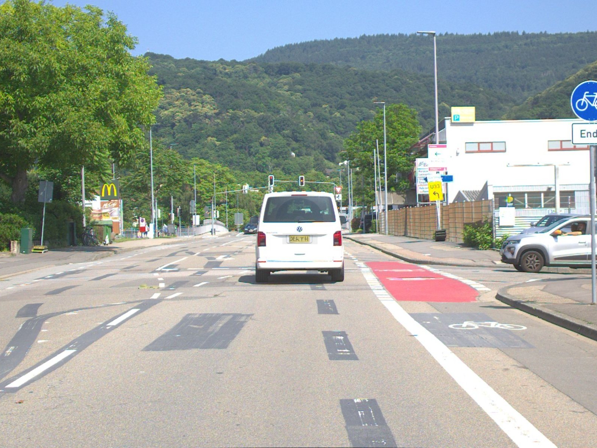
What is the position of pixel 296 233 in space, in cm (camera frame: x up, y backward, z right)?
(-20, -2623, -5)

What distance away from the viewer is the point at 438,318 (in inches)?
752

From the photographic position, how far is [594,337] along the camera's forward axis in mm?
15755

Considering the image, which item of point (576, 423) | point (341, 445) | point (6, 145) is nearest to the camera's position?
point (341, 445)

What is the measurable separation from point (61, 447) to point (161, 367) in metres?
4.30

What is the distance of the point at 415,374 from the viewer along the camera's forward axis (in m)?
12.4

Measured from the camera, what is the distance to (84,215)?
221ft

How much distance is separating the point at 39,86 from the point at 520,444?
47.2 metres

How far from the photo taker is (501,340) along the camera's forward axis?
15.6 meters

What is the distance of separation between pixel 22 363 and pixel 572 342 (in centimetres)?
655

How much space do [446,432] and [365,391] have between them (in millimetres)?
2164

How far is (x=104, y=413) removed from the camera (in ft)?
32.4

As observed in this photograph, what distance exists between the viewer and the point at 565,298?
21006 millimetres

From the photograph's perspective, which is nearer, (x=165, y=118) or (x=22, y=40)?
(x=22, y=40)

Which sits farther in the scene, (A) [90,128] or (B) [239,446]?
(A) [90,128]

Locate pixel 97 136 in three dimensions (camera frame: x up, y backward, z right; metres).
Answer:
(3.61, -53.45, -8.37)

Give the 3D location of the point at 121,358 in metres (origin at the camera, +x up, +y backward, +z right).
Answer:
(-1.43, -13.72, -1.90)

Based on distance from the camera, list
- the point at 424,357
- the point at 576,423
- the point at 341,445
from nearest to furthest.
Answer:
1. the point at 341,445
2. the point at 576,423
3. the point at 424,357

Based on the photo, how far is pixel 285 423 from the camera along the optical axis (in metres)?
9.50

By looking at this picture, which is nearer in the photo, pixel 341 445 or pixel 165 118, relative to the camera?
pixel 341 445

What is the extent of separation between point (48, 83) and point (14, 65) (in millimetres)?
1538

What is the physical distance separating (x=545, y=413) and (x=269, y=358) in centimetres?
424

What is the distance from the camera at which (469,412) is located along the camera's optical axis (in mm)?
9960
